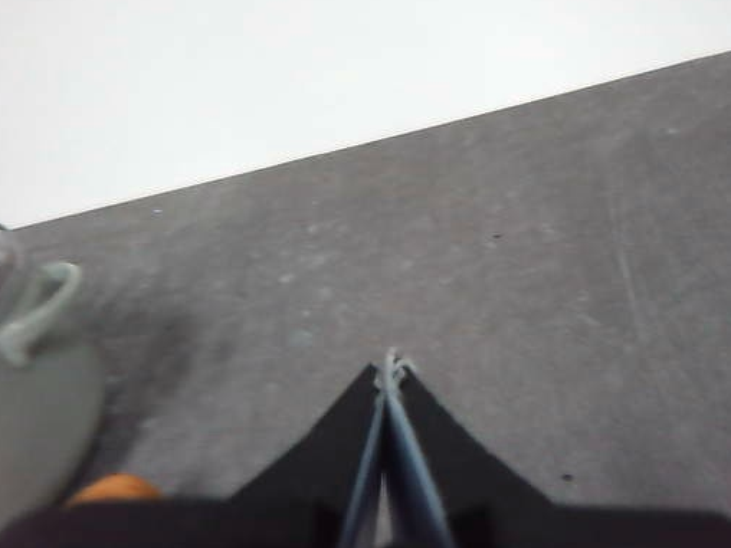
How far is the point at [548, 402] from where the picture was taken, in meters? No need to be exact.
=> 0.37 meters
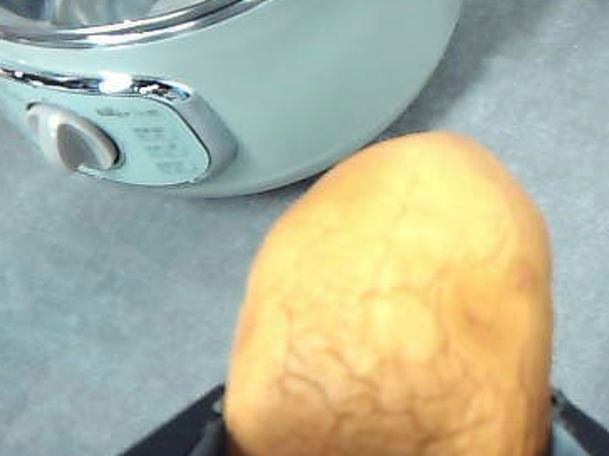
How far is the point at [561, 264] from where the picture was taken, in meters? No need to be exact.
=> 0.34 meters
